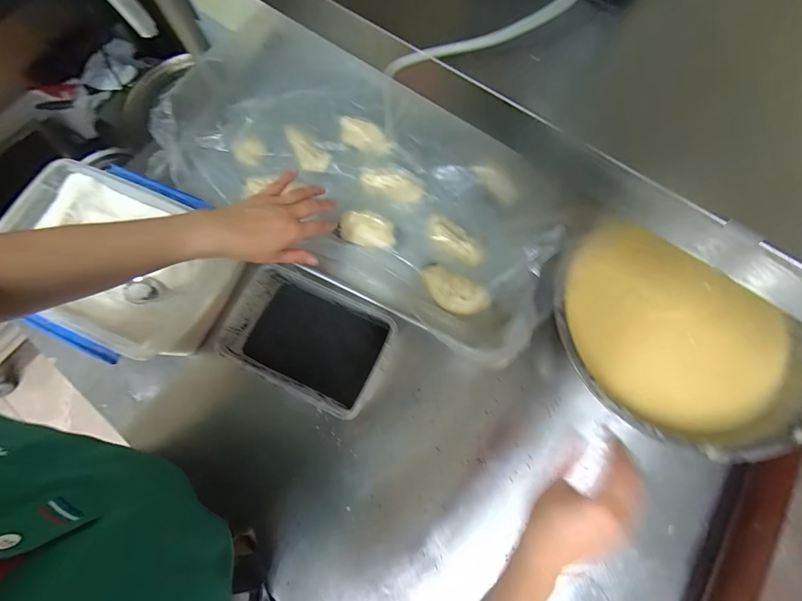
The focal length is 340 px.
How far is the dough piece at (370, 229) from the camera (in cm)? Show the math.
Edges: (338, 226), (395, 237)
True span ≈ 8.9 cm
Span in pixels = √((395 - 338)² + (237 - 226)²) = 58 px
Depth = focal length × true span / span in pixels = 340 × 8.9 / 58 = 52.2 cm
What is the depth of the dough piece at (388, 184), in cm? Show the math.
Edges: (361, 172), (423, 194)
True span ≈ 10.2 cm
Span in pixels = √((423 - 361)² + (194 - 172)²) = 66 px
Depth = focal length × true span / span in pixels = 340 × 10.2 / 66 = 52.5 cm
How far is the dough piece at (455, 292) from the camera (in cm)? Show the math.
Edges: (420, 273), (488, 307)
True span ≈ 11.0 cm
Span in pixels = √((488 - 420)² + (307 - 273)²) = 76 px
Depth = focal length × true span / span in pixels = 340 × 11.0 / 76 = 49.2 cm
